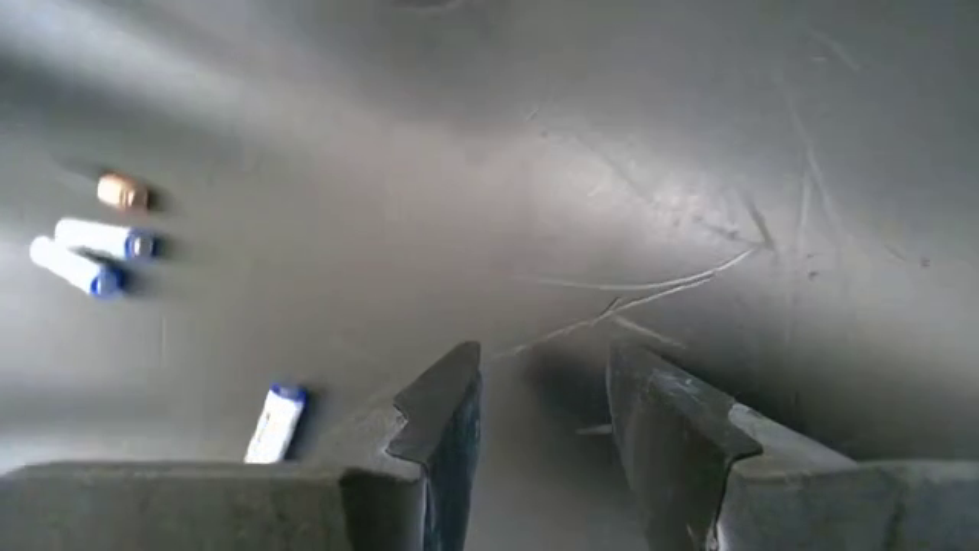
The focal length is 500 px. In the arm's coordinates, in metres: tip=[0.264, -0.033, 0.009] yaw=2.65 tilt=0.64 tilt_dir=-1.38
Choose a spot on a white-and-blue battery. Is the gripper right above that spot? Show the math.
White-and-blue battery: pixel (286, 397)
Spot straight below the gripper: (561, 361)
Error right in the image ≈ -0.080 m
Error up in the image ≈ -0.012 m
Image right, in the arm's axes = (cos(yaw), sin(yaw)) = (cos(2.65), sin(2.65)) = (-0.882, 0.472)
Image up, in the arm's axes = (-sin(yaw), cos(yaw)) = (-0.472, -0.882)
Move = error right × image right + error up × image up = -0.080 × (-0.882, 0.472) + (-0.012) × (-0.472, -0.882) = (0.076, -0.027) m
New position = tip + move = (0.264, -0.033) + (0.076, -0.027) = (0.340, -0.060) m
Distance to move = √(0.076² + (-0.027)²) = 0.081 m
Lined up (within 0.02 m)? 0.081 ≥ 0.02, so no
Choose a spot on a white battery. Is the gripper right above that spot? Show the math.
White battery: pixel (77, 268)
Spot straight below the gripper: (561, 361)
Error right in the image ≈ -0.179 m
Error up in the image ≈ 0.030 m
Image right, in the arm's axes = (cos(yaw), sin(yaw)) = (cos(2.65), sin(2.65)) = (-0.882, 0.472)
Image up, in the arm's axes = (-sin(yaw), cos(yaw)) = (-0.472, -0.882)
Move = error right × image right + error up × image up = -0.179 × (-0.882, 0.472) + 0.030 × (-0.472, -0.882) = (0.144, -0.111) m
New position = tip + move = (0.264, -0.033) + (0.144, -0.111) = (0.408, -0.144) m
Distance to move = √(0.144² + (-0.111)²) = 0.182 m
Lined up (within 0.02 m)? 0.182 ≥ 0.02, so no
